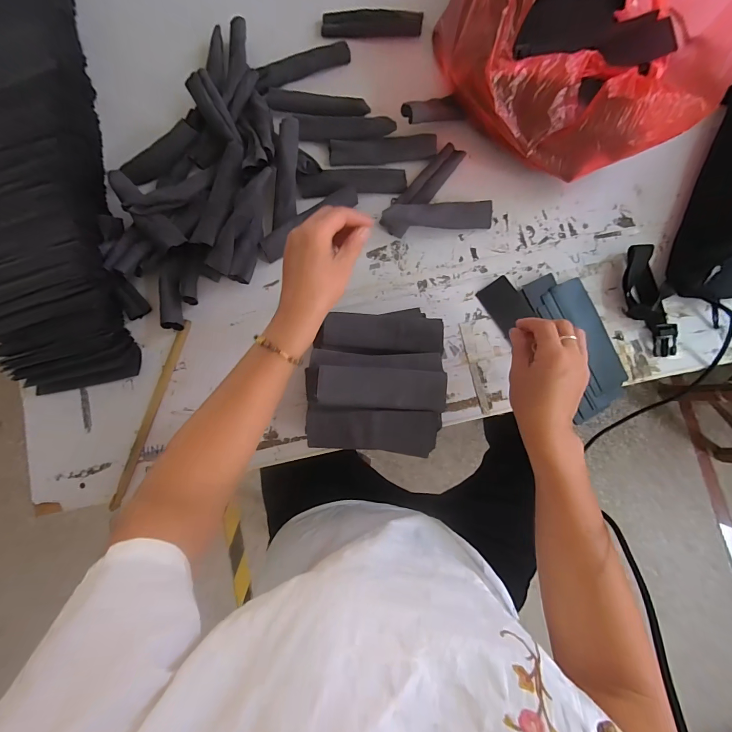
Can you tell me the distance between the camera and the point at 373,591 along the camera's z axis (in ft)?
0.822

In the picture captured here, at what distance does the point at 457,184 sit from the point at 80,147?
515mm

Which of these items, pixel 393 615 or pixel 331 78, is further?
pixel 331 78

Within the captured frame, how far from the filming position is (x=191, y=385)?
0.494m

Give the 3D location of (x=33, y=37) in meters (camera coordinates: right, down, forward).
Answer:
(-0.449, -0.444, 0.475)

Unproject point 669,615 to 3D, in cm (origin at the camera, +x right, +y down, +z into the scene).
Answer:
(100.0, 82.1, 115.9)

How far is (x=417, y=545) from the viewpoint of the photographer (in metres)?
0.348

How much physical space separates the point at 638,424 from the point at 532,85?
1.145 meters

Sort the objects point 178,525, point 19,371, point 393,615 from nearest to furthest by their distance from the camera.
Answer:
point 393,615
point 178,525
point 19,371

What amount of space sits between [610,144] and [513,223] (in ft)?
0.418

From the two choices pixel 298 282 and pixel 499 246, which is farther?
pixel 499 246

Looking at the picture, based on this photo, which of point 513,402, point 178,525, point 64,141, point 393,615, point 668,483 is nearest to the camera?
point 393,615

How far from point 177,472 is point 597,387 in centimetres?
49.7

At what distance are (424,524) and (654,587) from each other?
1267mm

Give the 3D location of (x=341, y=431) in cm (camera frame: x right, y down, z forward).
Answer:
(-3.0, 7.8, 41.9)

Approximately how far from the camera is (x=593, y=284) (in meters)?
0.475

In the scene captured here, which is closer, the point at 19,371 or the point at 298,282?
the point at 298,282

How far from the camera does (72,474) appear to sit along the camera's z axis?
1.609ft

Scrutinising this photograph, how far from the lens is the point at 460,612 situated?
9.97 inches

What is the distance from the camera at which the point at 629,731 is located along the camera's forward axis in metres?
0.262

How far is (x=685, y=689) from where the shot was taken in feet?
3.730

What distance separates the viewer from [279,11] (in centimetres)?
73.9

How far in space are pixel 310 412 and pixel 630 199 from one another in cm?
51.9
